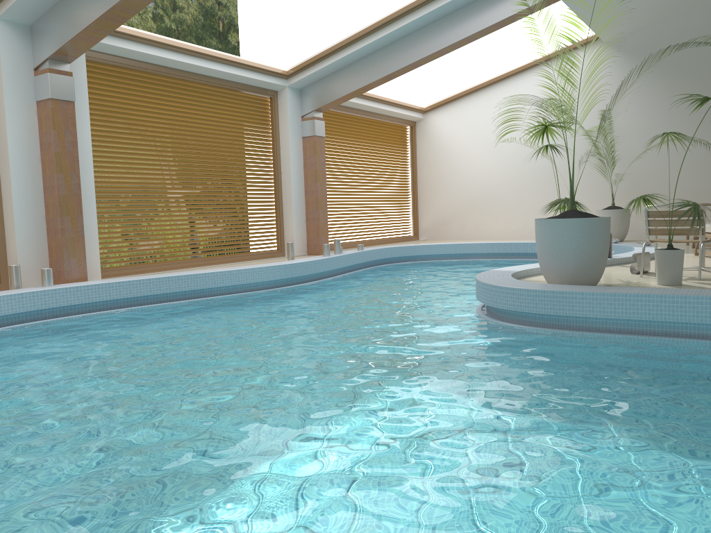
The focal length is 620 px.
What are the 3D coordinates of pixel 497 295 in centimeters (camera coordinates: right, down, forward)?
(126, 26, 546)

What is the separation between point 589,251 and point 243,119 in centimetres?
711

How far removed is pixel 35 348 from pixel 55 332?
0.75 m

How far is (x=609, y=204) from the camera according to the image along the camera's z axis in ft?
43.4

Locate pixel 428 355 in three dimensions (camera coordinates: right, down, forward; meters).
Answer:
(0.51, 0.63, 4.33)

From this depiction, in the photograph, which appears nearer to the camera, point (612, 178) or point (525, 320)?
point (525, 320)

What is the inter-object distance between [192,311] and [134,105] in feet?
12.5

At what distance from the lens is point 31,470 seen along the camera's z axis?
2563 millimetres

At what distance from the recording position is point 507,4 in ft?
29.8

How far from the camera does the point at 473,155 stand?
14.8 metres

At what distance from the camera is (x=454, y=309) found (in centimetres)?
626

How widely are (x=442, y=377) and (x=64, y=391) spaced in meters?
2.30

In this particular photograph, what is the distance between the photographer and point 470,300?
689cm

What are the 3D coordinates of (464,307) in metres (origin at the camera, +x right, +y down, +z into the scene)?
(1.13, 0.43, 6.37)

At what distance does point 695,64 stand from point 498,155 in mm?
4286

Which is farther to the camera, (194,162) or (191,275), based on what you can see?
(194,162)

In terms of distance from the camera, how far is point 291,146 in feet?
36.6

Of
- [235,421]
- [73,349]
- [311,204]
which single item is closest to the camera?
[235,421]

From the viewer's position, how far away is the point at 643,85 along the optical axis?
12659mm

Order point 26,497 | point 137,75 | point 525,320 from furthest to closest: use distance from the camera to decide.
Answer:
point 137,75, point 525,320, point 26,497

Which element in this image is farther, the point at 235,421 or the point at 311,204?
the point at 311,204

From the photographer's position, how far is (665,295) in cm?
456

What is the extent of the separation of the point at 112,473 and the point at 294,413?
953 mm
